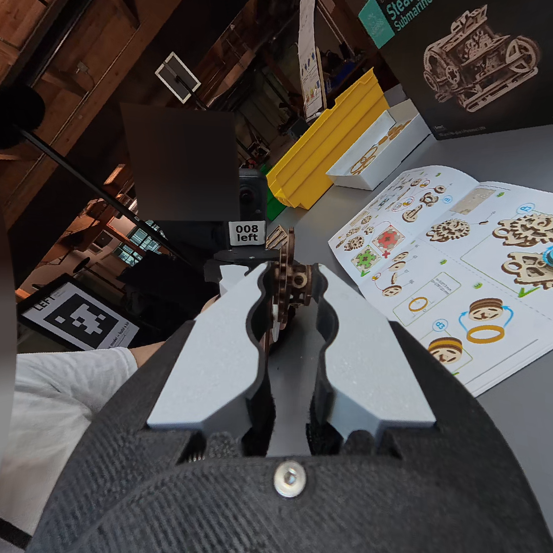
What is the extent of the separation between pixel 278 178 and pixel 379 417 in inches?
22.02

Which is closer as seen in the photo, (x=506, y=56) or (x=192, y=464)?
(x=192, y=464)

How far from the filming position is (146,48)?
4.359 metres

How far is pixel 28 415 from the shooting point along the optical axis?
0.321 metres

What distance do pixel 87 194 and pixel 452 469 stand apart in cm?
603.4

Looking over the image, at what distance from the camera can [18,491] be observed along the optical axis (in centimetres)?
26.6

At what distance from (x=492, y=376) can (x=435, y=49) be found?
29.4 cm

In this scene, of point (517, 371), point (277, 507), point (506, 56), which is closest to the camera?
point (277, 507)

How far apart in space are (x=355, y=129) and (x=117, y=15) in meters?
5.304

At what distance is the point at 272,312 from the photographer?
16.2 cm

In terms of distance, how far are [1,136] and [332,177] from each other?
1917 mm

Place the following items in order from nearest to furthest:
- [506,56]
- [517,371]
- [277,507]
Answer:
[277,507], [517,371], [506,56]

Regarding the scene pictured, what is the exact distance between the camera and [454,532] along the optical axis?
40 millimetres

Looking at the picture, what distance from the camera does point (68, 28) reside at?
313.8 cm

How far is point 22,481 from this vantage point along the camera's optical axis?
0.898 ft

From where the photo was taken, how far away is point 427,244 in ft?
0.747

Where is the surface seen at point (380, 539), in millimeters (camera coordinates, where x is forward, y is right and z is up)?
(40, 17, -41)

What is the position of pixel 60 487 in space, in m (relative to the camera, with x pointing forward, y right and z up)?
(0.054, -0.041, -0.041)

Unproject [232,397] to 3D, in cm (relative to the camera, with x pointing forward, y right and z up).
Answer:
(6.8, -1.0, -3.1)

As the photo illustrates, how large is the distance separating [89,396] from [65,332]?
0.538m

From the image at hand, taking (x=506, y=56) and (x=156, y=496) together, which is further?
(x=506, y=56)

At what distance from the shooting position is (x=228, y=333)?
8.9cm

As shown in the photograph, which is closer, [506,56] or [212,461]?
[212,461]
